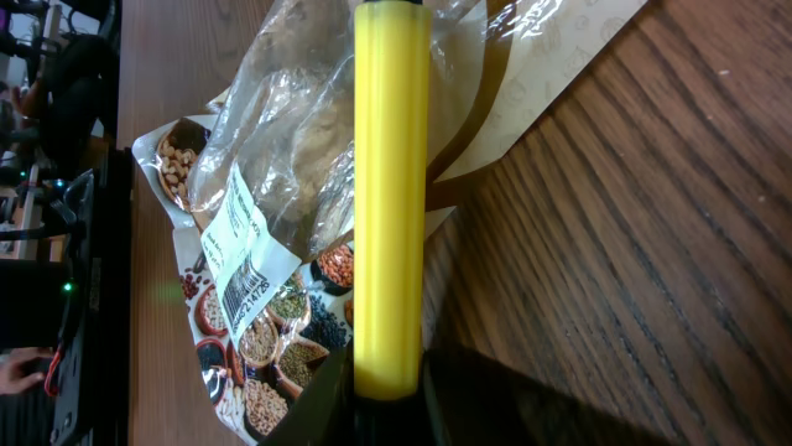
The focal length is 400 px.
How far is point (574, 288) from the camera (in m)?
0.083
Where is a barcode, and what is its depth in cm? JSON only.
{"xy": [249, 284], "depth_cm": 12.0}
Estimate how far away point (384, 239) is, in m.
0.077
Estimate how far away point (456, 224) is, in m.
0.107
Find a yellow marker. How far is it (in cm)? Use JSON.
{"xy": [391, 22], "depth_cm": 7.4}
